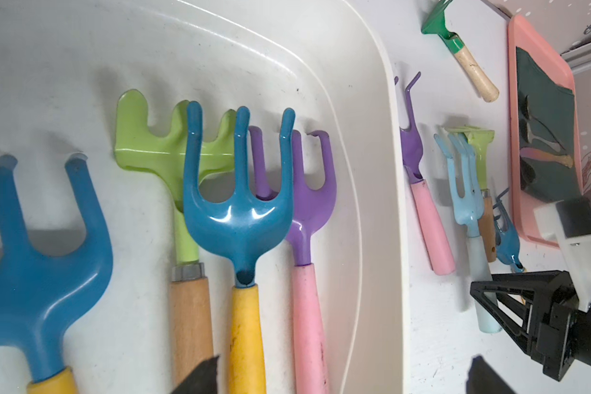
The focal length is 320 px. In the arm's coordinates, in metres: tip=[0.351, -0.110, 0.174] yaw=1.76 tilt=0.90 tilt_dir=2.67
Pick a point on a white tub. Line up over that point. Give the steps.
White tub: pixel (49, 8)
Spot straight below the gripper: (208, 313)
Offset right in the image ≈ -0.098 m
Offset up in the image ≈ 0.164 m
Image right, in the arm's axes = (cos(yaw), sin(yaw)) = (cos(1.76), sin(1.76)) = (-0.188, 0.982)
Image up, in the arm's axes = (-sin(yaw), cos(yaw)) = (-0.982, -0.188)
Move = offset right × image right + offset up × image up = -0.098 × (-0.188, 0.982) + 0.164 × (-0.982, -0.188) = (-0.143, -0.127) m
Goal = tip + move = (0.351, -0.110) + (-0.143, -0.127) = (0.208, -0.237) m
Distance to move = √((-0.143)² + (-0.127)²) = 0.191 m
Lined up already (within 0.02 m)? 0.191 ≥ 0.02, so no
